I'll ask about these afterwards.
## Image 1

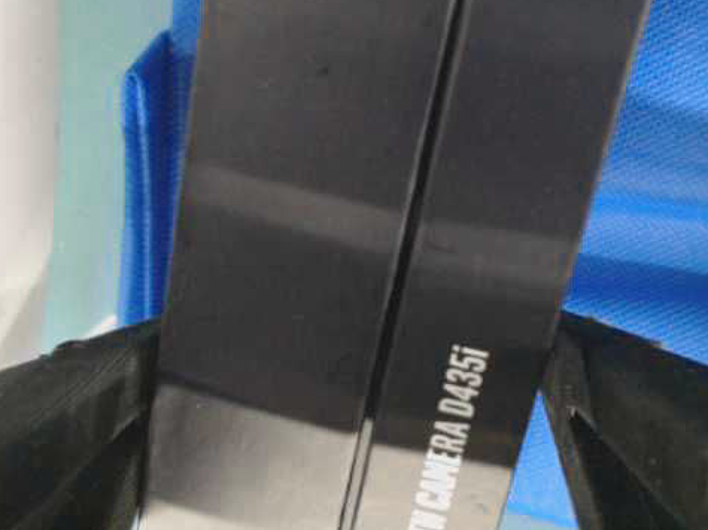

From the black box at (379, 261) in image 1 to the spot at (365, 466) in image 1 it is 30 millimeters.
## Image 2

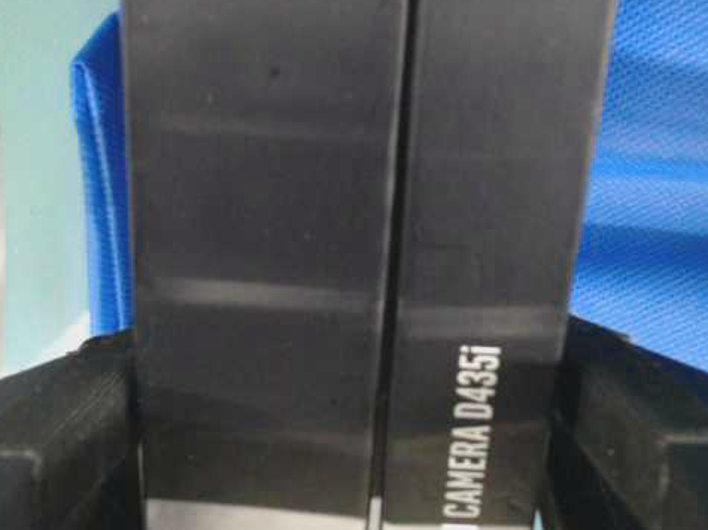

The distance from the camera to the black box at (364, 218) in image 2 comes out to 110 millimeters.
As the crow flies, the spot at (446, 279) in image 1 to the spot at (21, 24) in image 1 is 76 millimeters.
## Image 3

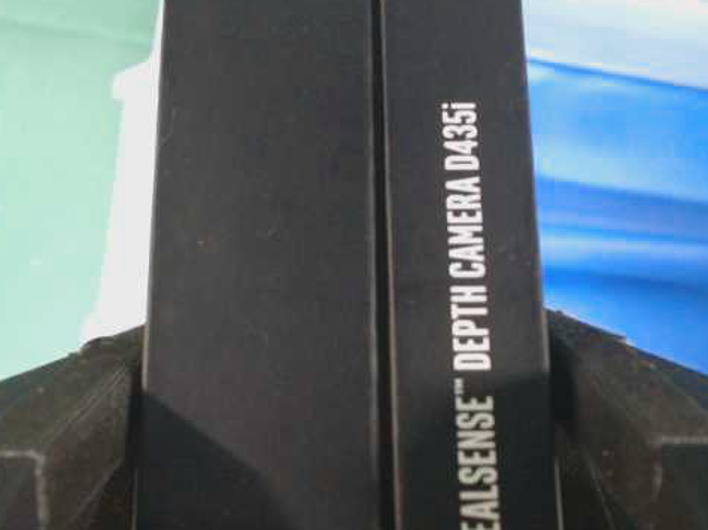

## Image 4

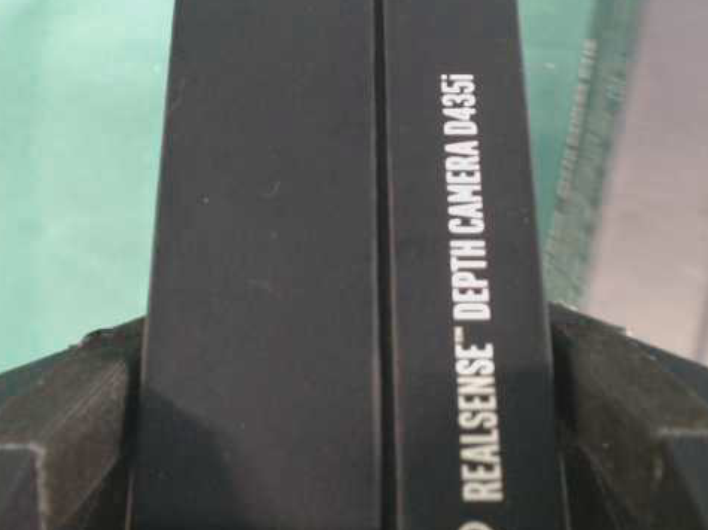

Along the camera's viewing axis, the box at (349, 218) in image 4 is 136 millimeters out.
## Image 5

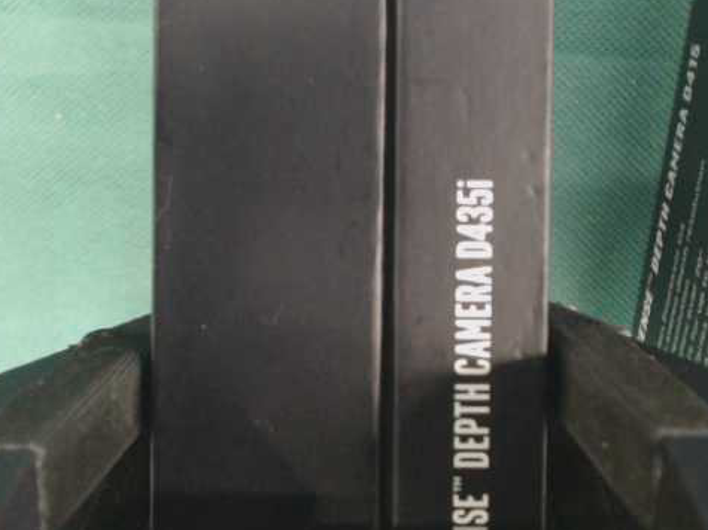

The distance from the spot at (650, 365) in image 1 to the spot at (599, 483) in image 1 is 20 millimeters.
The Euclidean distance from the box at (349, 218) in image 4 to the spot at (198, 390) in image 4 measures 32 millimeters.
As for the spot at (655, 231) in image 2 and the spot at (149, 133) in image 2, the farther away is the spot at (655, 231) in image 2.
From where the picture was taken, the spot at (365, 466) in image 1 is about 133 millimeters away.
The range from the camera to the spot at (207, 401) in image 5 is 128 millimeters.
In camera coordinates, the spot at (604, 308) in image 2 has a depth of 205 millimeters.
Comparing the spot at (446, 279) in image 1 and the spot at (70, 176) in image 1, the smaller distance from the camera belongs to the spot at (446, 279) in image 1.
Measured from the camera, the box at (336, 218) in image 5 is 126 millimeters away.
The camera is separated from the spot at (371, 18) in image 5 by 124 millimeters.
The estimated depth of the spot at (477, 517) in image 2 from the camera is 124 millimeters.
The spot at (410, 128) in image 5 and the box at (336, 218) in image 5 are 15 millimeters apart.
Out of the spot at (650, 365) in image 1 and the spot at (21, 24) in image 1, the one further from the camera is the spot at (21, 24) in image 1.
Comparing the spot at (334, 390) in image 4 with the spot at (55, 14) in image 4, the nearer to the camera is the spot at (334, 390) in image 4.
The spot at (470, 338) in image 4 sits 132 millimeters from the camera.
